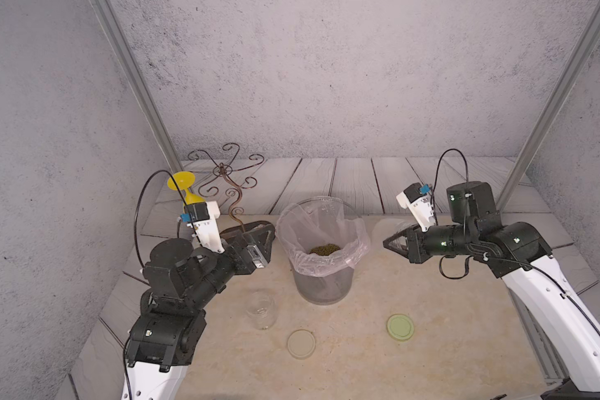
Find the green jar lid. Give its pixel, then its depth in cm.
(399, 326), 92.6 cm
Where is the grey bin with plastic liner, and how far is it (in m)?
(305, 224), 0.932 m
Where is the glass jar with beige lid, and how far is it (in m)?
(262, 314), 0.867 m
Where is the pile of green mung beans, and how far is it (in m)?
(329, 248), 1.028 m
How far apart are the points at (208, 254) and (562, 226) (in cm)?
97.2
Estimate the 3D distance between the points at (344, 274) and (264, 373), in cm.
34.9
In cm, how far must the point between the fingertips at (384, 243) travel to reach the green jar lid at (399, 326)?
37.0
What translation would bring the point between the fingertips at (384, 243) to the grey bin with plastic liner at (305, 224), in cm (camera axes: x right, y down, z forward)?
-19.2, -5.4, 26.4
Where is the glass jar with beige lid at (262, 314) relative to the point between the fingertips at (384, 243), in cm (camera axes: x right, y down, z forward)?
-30.5, 20.1, 19.8
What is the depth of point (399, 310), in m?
0.972
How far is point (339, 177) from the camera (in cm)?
114.3
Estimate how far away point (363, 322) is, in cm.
94.7
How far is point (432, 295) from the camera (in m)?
1.005
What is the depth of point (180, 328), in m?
0.425
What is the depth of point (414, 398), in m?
0.808
